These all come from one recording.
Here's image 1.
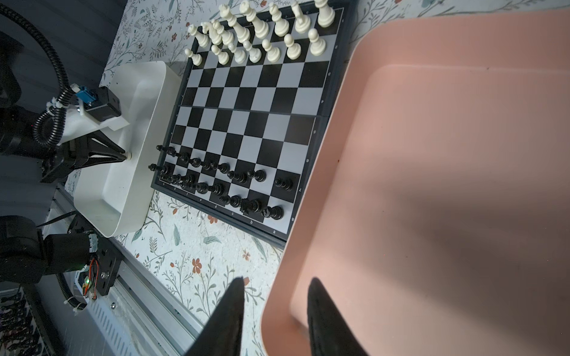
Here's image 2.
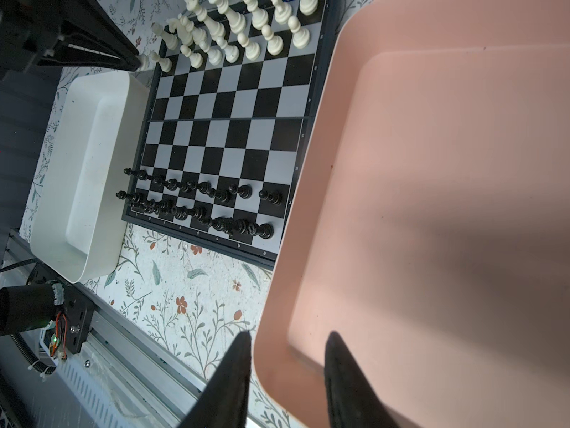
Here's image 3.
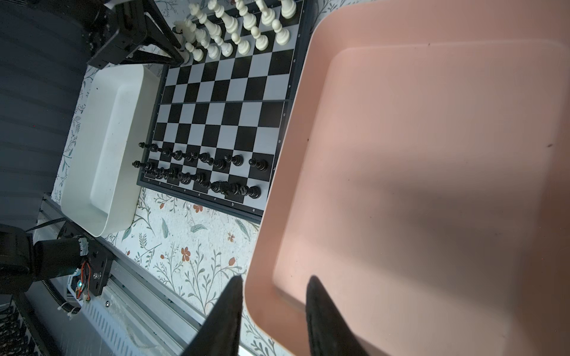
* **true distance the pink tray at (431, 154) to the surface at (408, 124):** 0.030 meters
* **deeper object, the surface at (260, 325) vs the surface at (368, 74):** the surface at (368, 74)
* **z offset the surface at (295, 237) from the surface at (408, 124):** 0.032 meters
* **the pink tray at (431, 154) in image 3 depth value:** 0.162 meters
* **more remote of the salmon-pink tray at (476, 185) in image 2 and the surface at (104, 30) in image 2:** the surface at (104, 30) in image 2
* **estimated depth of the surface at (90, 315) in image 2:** 0.355 meters
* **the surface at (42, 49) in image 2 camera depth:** 0.173 meters
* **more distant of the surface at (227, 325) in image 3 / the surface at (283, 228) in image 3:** the surface at (283, 228) in image 3
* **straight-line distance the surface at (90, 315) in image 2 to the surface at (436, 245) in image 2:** 0.445 meters
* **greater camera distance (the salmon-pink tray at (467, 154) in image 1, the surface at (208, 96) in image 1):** the surface at (208, 96) in image 1
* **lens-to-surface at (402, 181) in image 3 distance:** 0.168 meters
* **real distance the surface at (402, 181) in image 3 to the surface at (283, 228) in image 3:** 0.115 meters
